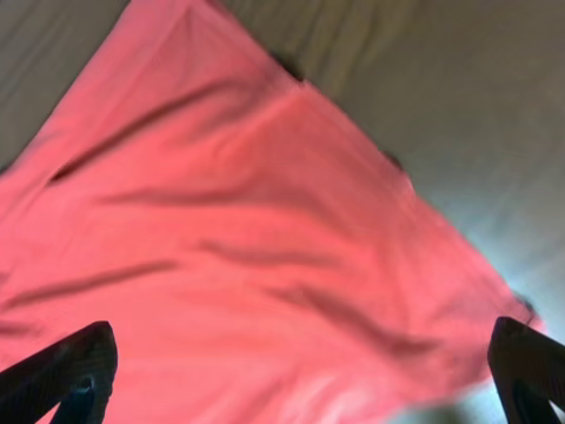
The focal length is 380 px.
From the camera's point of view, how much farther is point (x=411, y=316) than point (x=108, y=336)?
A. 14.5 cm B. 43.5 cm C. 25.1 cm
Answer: C
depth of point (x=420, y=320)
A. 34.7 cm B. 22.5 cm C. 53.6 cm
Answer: A
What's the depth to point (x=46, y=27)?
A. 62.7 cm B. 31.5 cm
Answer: B
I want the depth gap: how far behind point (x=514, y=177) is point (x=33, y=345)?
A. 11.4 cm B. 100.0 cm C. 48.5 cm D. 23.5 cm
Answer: A
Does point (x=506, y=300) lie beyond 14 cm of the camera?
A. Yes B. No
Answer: A
